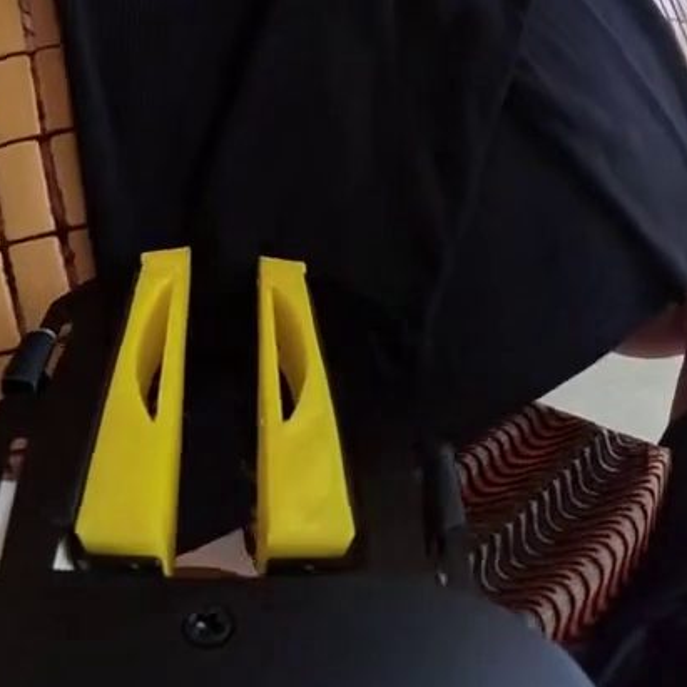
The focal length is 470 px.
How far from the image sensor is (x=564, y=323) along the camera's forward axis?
24.1 cm

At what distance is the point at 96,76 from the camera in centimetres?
13.6

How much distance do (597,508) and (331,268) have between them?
27.8 centimetres

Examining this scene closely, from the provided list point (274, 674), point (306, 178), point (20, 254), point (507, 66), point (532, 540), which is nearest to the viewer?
point (274, 674)

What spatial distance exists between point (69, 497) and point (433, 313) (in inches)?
6.62

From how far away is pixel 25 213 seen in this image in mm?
137

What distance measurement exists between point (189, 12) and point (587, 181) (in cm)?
22.3

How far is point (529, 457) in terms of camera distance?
37.4 cm

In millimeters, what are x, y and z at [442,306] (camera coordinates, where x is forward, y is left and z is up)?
(207, -43, 15)

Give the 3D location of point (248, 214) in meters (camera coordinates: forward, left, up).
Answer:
(0.167, 0.035, 0.047)

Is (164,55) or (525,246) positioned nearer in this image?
(164,55)

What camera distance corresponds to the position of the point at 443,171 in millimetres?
201

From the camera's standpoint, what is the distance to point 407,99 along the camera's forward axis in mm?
191

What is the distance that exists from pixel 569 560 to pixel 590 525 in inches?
1.21

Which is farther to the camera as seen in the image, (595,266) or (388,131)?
(595,266)

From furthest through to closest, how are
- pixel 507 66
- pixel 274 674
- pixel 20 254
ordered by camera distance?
1. pixel 507 66
2. pixel 20 254
3. pixel 274 674

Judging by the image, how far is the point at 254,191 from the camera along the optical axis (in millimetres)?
168

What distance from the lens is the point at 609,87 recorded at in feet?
0.818

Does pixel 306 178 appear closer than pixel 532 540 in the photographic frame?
Yes

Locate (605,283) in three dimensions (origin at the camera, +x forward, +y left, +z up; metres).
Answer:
(0.253, -0.152, 0.028)

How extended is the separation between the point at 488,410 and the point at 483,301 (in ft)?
0.169

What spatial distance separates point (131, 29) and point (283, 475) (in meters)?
0.170

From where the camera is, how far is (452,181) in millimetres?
203
